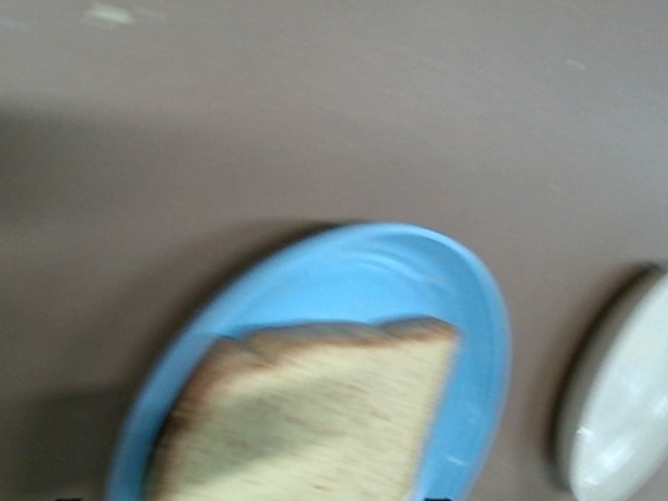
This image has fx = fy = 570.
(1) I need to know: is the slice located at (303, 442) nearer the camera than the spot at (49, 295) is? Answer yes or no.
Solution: No
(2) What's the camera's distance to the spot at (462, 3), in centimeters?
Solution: 24.5 cm
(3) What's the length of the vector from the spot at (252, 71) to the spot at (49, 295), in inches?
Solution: 3.9 in
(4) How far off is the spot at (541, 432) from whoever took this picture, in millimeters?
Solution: 402 mm
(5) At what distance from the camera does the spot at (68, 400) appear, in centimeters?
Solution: 18.1 cm
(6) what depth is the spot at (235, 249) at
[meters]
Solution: 0.207 m
